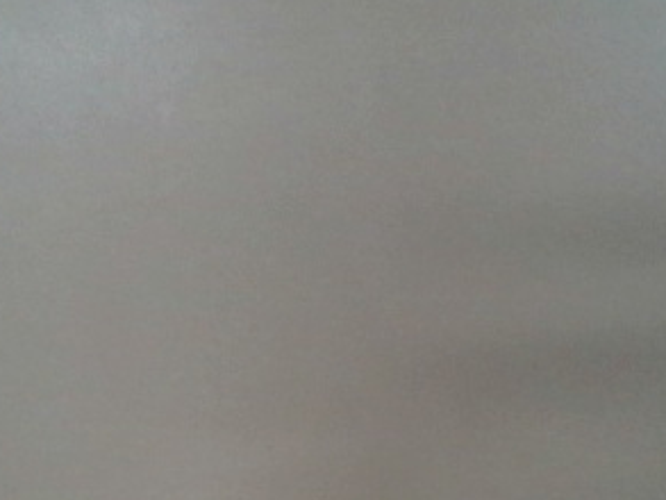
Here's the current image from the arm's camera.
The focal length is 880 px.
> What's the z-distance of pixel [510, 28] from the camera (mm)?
589
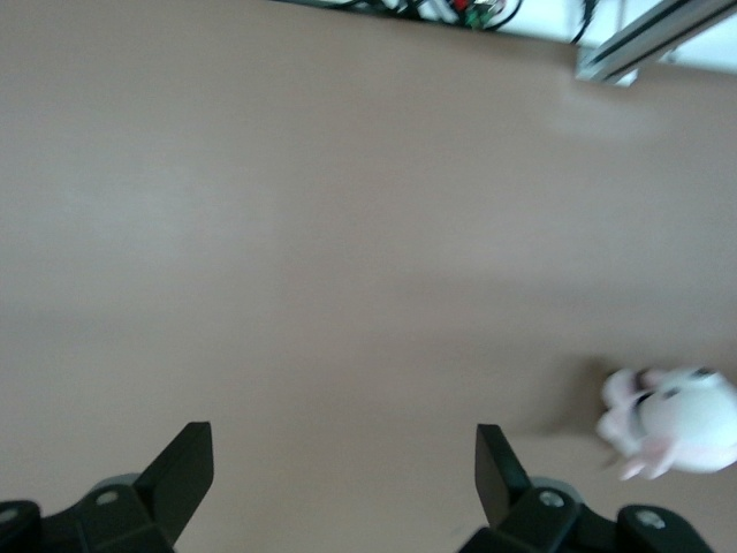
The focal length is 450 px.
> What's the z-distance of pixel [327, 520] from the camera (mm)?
608
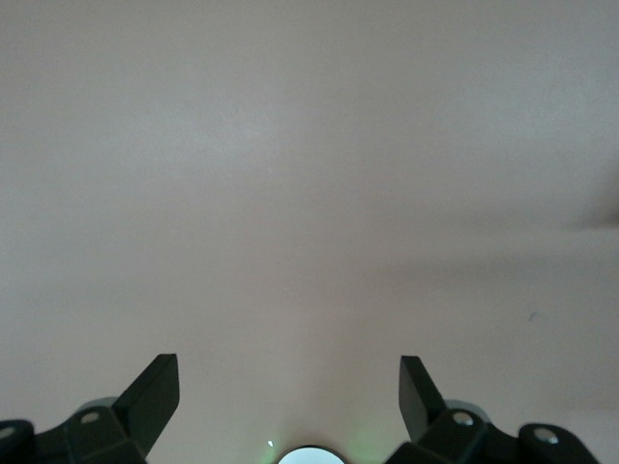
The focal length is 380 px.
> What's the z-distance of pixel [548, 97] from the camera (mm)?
551
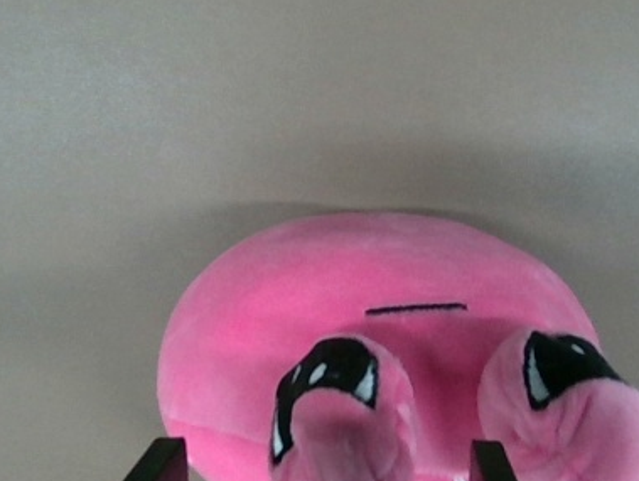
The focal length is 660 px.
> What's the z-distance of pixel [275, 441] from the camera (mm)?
190
